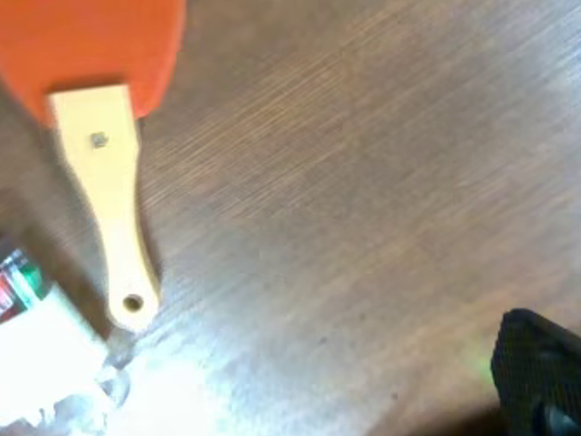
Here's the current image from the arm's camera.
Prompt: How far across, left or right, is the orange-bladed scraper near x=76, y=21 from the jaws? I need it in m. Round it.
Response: 0.07 to the left

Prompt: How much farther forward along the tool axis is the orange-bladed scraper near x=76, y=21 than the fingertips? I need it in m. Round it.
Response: 0.17

